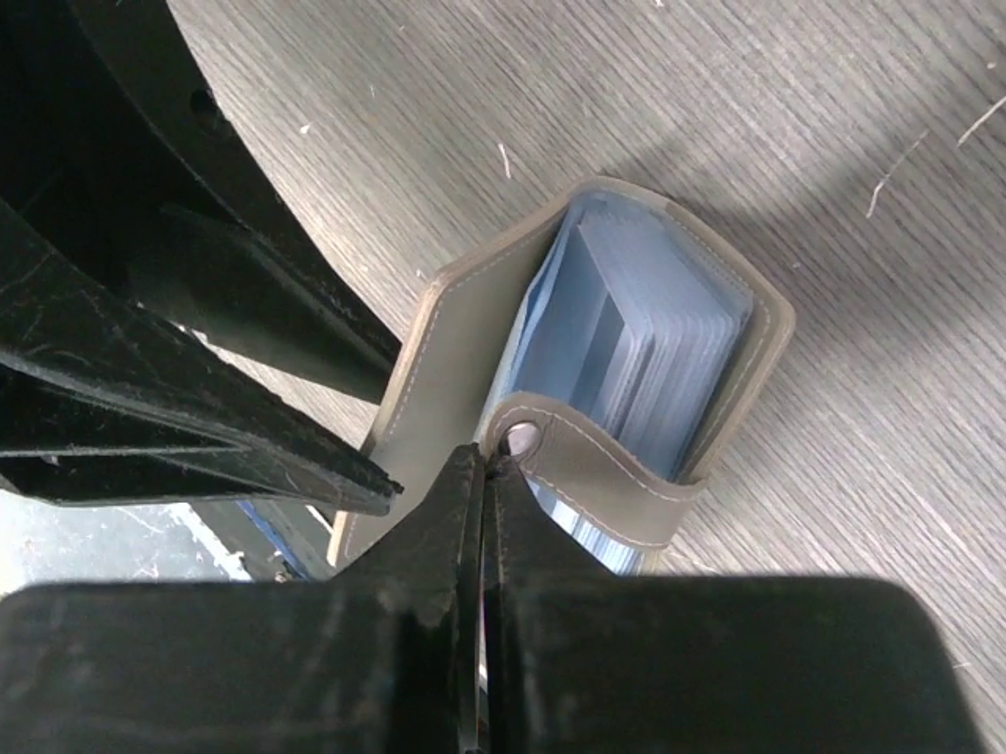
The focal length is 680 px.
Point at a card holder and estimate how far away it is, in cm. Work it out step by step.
Pixel: (632, 503)
Endpoints: (412, 330), (696, 495)
Size in the image = √((696 − 412)² + (495 − 330)²) = 328 px
True size ≈ 6.8 cm
Distance from the camera = focal length × true size ÷ size in the image = 680 × 6.8 ÷ 328 = 14.1 cm
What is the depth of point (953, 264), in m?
0.148
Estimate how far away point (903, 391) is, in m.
0.165
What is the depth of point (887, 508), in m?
0.179
